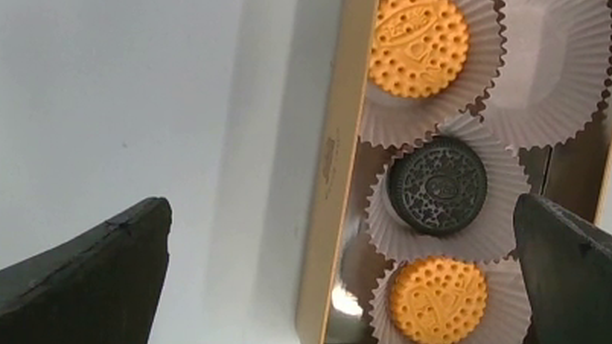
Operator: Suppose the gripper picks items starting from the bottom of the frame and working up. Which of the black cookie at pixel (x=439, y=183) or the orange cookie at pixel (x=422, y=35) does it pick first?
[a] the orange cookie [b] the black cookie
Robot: [b]
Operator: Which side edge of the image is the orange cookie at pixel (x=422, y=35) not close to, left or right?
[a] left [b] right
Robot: [a]
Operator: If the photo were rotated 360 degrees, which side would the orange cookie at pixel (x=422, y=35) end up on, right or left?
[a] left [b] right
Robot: [b]
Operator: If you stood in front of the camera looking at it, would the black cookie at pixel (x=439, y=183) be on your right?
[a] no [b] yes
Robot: [a]
